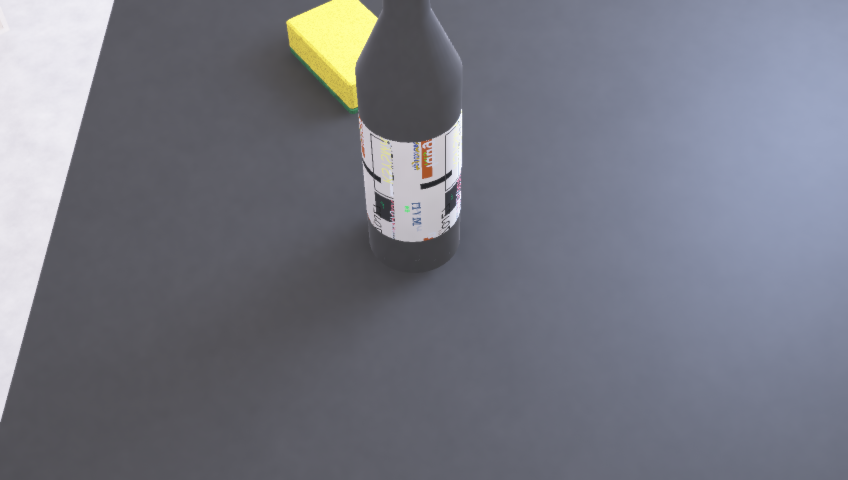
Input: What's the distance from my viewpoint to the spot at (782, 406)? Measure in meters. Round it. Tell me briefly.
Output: I'd estimate 0.79 meters.
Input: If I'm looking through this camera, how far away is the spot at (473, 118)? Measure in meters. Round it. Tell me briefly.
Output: Close to 0.99 meters.
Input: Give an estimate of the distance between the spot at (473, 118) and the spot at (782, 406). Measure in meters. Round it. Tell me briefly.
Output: ~0.38 meters
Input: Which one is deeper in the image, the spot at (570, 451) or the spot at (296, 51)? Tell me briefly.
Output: The spot at (296, 51) lies farther out.
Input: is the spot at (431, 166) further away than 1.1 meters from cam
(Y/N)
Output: N
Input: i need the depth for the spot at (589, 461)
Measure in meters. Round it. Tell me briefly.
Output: About 0.76 meters.
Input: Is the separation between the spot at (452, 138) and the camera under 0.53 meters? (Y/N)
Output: N
